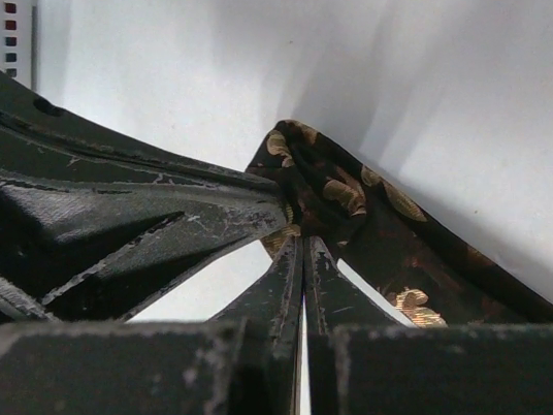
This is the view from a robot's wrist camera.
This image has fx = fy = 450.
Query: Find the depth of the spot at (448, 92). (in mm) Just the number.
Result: 150
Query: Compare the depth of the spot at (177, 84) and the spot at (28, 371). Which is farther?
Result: spot at (177, 84)
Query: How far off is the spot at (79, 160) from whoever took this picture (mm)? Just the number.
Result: 127
